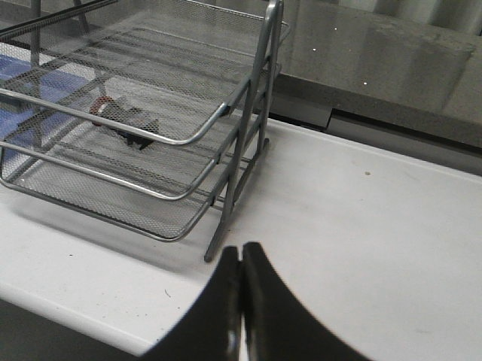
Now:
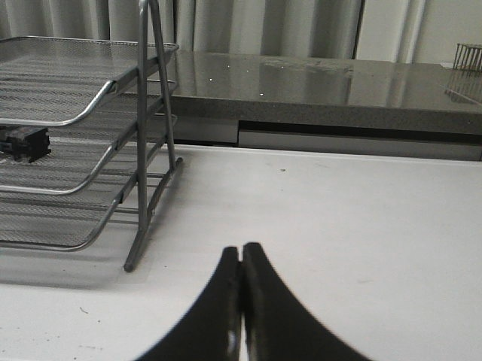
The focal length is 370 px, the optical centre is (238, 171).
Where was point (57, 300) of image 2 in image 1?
[147, 277]
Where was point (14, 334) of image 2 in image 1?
[112, 302]
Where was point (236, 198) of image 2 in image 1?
[315, 199]
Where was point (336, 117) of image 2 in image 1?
[442, 128]
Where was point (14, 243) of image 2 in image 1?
[120, 223]
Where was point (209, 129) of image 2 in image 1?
[301, 110]
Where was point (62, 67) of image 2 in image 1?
[174, 34]
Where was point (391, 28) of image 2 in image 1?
out of view
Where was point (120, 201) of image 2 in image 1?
[211, 204]
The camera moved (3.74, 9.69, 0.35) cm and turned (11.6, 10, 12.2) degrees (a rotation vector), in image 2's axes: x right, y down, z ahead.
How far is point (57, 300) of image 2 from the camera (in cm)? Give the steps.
In image 1: (147, 277)
Lens distortion: small
Without the rotation = (147, 277) rotated by (-11.6, -10, -12.2) degrees = (101, 401)
Disparity in y = 401 - 300 = 101 px
Pixels from centre = 401 - 171 = 230 px
Depth = (focal length * move down - pixels from centre * move ahead) / disparity = (370 * 9.69 - 230 * 0.35) / 101 = (3585.3 - 80.5) / 101 = 3504.8 / 101 = 34.7 cm
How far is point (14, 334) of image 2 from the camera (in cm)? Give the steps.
In image 1: (112, 302)
Lens distortion: small
Without the rotation = (112, 302) rotated by (-11.6, -10, -12.2) degrees = (62, 446)
Disparity in y = 446 - 334 = 112 px
Pixels from centre = 446 - 171 = 275 px
Depth = (focal length * move down - pixels from centre * move ahead) / disparity = (370 * 9.69 - 275 * 0.35) / 112 = (3585.3 - 96.25) / 112 = 3489.05 / 112 = 31.2 cm
